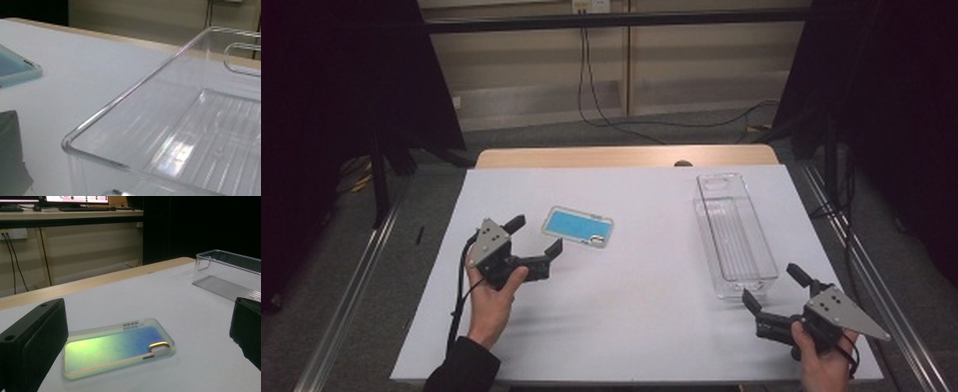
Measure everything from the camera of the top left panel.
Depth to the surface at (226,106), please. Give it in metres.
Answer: 0.332
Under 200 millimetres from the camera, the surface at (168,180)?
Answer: Yes
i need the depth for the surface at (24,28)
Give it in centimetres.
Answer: 59.0
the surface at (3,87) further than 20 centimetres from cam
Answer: Yes
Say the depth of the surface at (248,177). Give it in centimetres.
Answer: 23.5
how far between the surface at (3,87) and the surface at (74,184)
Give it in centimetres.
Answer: 26.0
